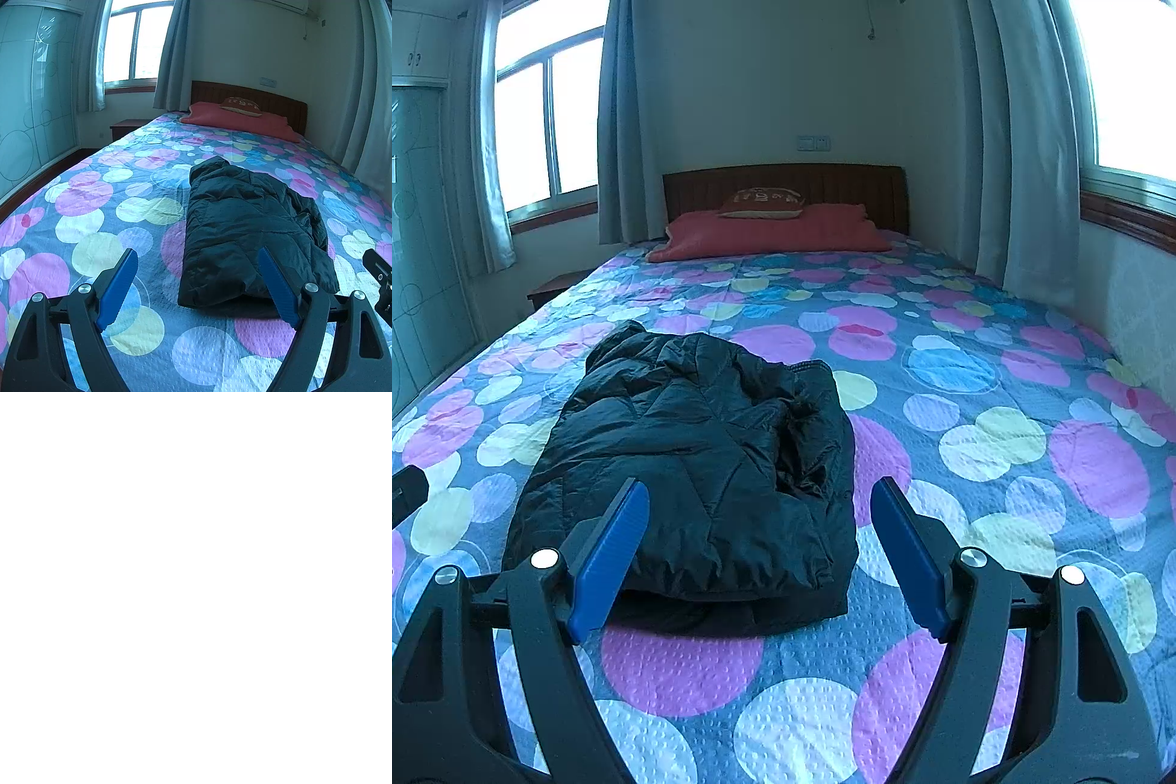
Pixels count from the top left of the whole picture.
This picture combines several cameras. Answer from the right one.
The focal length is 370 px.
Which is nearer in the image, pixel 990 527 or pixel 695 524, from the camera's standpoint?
pixel 695 524

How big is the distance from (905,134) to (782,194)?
802 mm

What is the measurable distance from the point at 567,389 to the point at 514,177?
2.140m

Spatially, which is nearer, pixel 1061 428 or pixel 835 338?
pixel 1061 428

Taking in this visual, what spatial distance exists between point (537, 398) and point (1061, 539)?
2.290 ft

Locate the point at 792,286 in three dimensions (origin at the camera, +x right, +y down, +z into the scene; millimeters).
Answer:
(24, -267, 917)

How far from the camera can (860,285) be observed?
2.981 feet

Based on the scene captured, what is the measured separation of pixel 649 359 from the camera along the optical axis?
1.193 feet

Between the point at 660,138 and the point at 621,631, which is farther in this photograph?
the point at 660,138

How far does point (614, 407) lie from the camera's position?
0.296m

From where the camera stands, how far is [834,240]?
1354 mm

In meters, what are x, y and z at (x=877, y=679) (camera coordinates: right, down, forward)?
(0.064, 0.186, 0.181)

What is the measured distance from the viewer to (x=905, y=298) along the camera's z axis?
82.6cm

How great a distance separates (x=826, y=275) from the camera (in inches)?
39.84

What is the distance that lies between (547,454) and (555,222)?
6.665 feet

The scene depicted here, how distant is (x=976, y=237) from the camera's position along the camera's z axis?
3.014 feet

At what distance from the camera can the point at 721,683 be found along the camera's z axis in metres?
0.184
